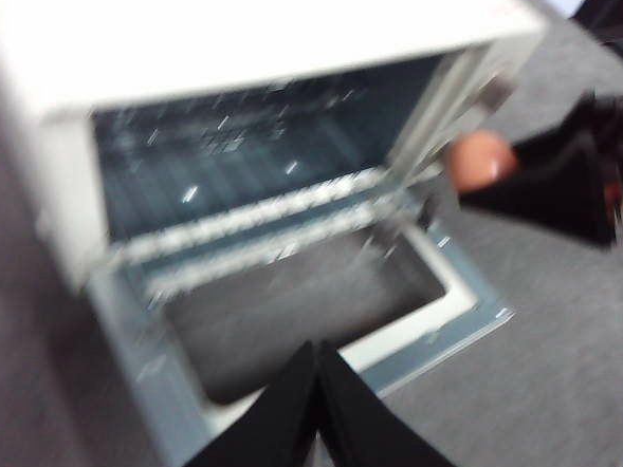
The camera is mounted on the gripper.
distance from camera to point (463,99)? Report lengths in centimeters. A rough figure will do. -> 39 cm.
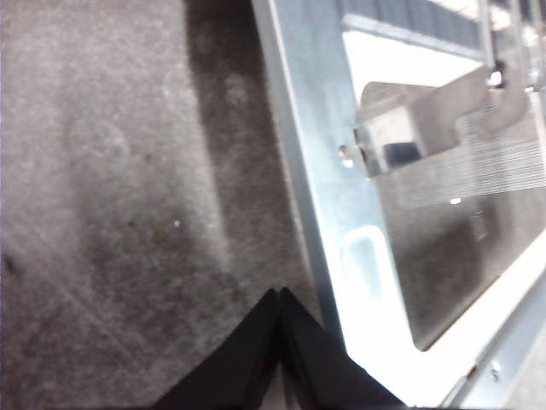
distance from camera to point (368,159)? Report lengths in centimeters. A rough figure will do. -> 13 cm.
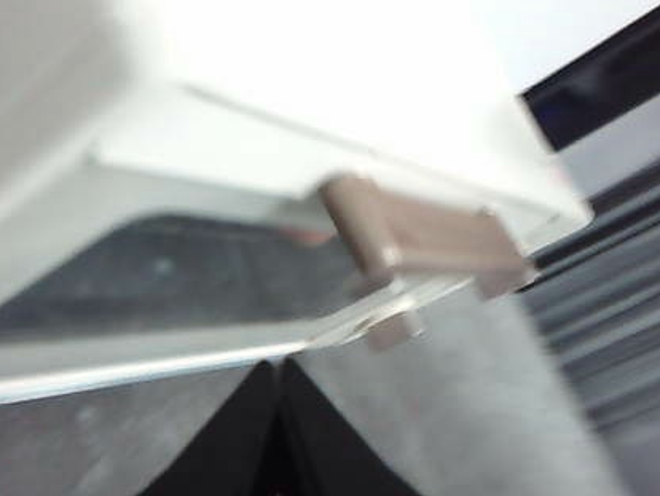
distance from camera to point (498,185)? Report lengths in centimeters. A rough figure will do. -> 28 cm.
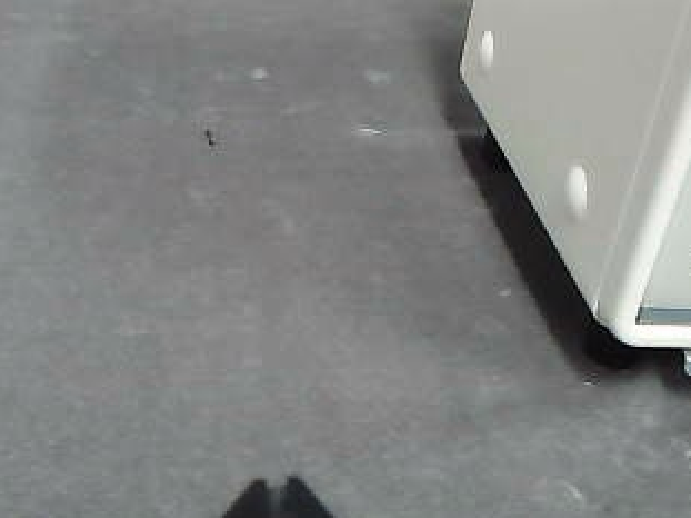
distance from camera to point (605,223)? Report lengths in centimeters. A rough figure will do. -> 32 cm.
